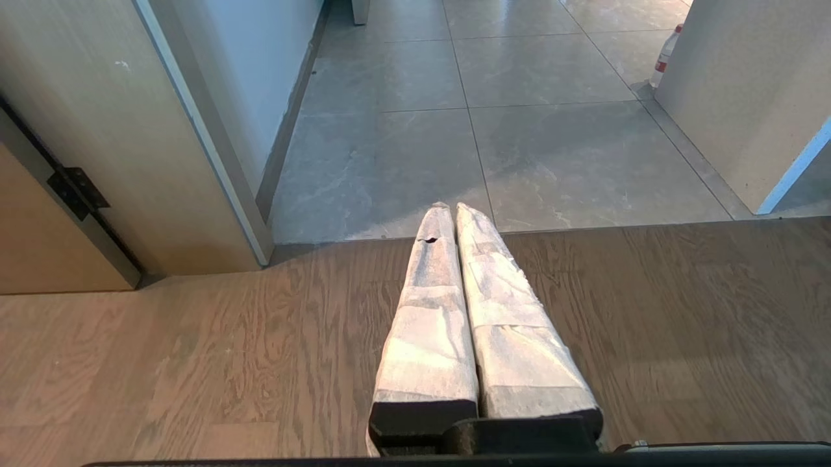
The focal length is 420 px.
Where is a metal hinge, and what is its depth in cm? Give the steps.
Location: (73, 187)
Opposite edges: (65, 203), (91, 181)
Size in the image = √((91 - 65)² + (203 - 181)²) = 34 px
True size ≈ 6.1 cm
Depth = focal length · true size / size in the image = 420 · 6.1 / 34 = 75.4 cm
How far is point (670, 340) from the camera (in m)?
0.83
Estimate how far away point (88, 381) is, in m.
0.81
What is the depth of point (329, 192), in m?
1.17
